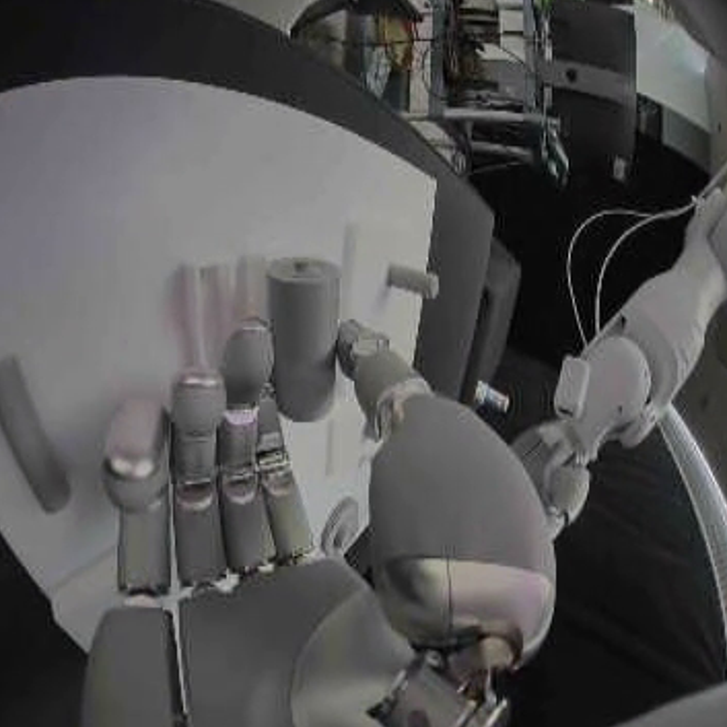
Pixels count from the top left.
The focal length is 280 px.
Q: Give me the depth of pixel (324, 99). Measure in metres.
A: Around 0.151 metres.
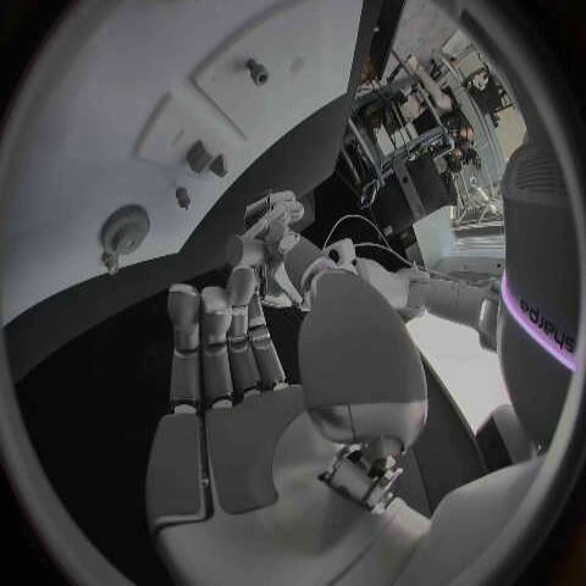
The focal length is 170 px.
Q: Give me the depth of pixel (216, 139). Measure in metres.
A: Around 0.134 metres.
